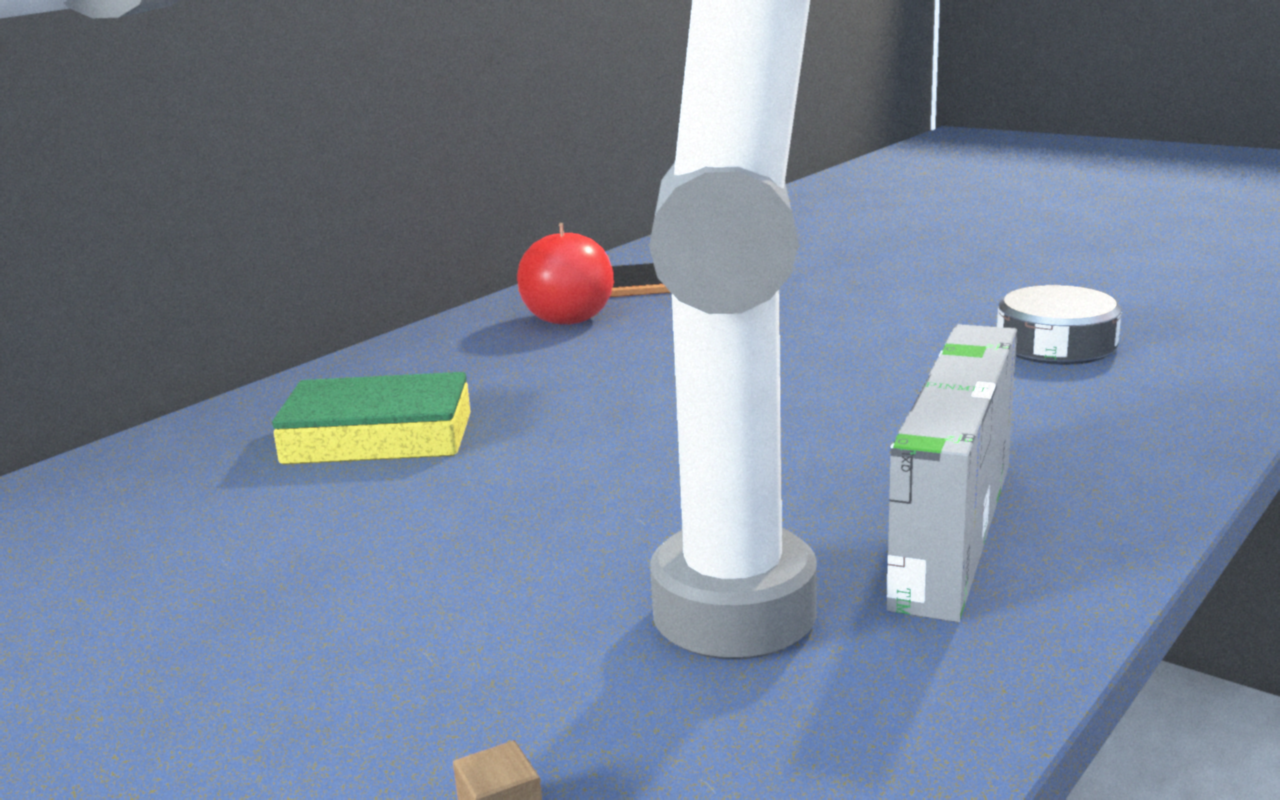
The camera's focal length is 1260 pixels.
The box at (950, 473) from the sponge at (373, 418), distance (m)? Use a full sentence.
From the box at (950, 473) to the sponge at (373, 418) it is 0.380 m.

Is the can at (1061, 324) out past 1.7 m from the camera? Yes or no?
No.

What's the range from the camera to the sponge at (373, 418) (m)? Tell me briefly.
The scene depth at the sponge at (373, 418) is 0.788 m.

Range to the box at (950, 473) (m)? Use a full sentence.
Seen from the camera, the box at (950, 473) lies at a depth of 0.564 m.

